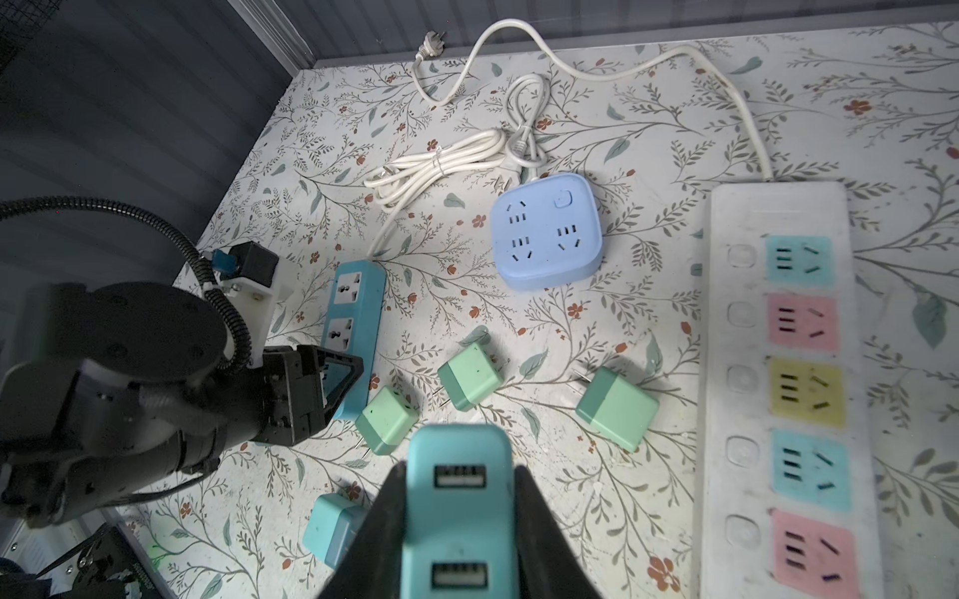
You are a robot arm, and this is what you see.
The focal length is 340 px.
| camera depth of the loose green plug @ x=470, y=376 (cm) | 29 |
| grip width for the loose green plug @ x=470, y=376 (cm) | 5 |
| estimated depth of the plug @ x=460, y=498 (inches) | 3 |
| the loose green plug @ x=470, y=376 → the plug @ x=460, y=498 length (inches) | 9 |
